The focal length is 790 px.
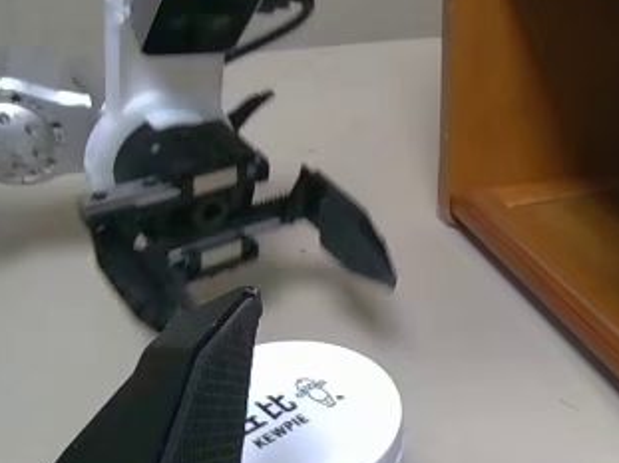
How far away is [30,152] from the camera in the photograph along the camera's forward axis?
0.379 metres

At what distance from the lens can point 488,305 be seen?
1.204 ft

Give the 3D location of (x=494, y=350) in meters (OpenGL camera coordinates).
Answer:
(0.081, -0.052, -0.335)

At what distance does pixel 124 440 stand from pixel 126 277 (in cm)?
23.5

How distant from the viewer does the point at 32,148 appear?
0.379m

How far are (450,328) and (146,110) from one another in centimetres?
16.0

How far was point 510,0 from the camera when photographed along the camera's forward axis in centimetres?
36.9

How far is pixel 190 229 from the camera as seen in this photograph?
31.6cm

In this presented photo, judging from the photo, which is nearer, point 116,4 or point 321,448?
point 321,448

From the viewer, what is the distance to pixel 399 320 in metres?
0.360

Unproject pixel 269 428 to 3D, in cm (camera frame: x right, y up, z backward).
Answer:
(-0.8, -4.3, -17.2)

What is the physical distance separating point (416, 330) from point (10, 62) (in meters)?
0.223

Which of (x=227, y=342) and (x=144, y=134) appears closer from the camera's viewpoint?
(x=227, y=342)

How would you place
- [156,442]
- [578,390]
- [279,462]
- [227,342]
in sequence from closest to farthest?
1. [156,442]
2. [227,342]
3. [279,462]
4. [578,390]

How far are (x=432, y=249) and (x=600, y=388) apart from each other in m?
0.133

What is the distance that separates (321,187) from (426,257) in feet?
0.327

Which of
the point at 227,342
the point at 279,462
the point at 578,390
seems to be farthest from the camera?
the point at 578,390

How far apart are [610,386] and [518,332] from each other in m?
0.051

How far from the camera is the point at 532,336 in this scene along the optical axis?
341 mm

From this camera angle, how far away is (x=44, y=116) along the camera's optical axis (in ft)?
1.236

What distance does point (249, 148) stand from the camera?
0.320m

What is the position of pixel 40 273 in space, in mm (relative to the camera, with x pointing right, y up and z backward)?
(-132, -21, -413)
